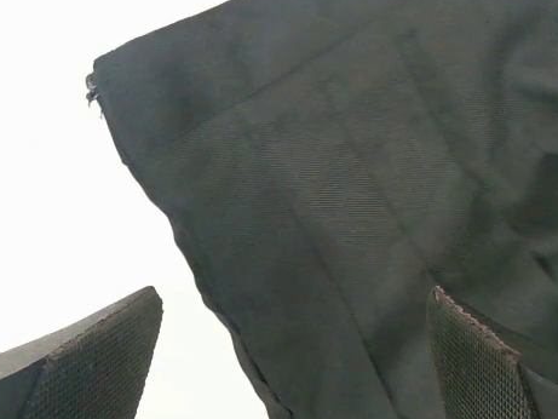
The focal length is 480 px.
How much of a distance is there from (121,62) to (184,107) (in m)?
0.029

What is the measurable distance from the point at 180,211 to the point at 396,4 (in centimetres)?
13.6

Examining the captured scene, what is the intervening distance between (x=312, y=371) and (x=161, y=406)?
0.251 feet

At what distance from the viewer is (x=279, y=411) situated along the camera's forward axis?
239mm

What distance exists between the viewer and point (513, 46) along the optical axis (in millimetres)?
242

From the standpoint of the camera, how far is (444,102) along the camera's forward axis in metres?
0.237

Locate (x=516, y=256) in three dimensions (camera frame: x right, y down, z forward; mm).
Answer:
(131, 26, 253)

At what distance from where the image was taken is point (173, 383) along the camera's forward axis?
0.750 ft

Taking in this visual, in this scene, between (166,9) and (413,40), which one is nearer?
(166,9)

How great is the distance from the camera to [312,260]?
0.235 meters

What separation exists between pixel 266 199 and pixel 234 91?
5.0 cm

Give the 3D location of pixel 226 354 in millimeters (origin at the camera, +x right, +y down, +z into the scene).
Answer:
(-26, 72, 233)

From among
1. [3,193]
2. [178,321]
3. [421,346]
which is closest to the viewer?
[3,193]

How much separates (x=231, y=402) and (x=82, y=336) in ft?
0.510

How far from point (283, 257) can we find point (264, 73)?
85 mm

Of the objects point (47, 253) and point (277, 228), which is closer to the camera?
point (47, 253)

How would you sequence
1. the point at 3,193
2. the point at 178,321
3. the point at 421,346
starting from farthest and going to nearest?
the point at 421,346 > the point at 178,321 > the point at 3,193

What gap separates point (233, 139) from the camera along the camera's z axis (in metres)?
0.213

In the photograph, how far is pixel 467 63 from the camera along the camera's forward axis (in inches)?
9.32

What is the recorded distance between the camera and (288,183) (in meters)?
0.224

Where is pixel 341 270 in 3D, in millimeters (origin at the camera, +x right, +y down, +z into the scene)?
(32, 31, 241)

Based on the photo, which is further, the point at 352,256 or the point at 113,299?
the point at 352,256

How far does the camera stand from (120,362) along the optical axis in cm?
11.8
